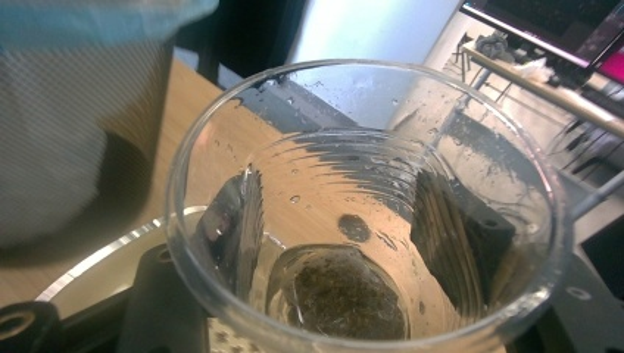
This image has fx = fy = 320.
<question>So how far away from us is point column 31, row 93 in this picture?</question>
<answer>about 0.183 metres</answer>
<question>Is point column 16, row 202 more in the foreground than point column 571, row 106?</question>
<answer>yes</answer>
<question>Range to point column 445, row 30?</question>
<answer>about 1.506 metres</answer>
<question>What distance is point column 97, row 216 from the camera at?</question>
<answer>about 0.300 metres</answer>
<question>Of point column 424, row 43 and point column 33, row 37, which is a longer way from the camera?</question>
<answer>point column 424, row 43</answer>
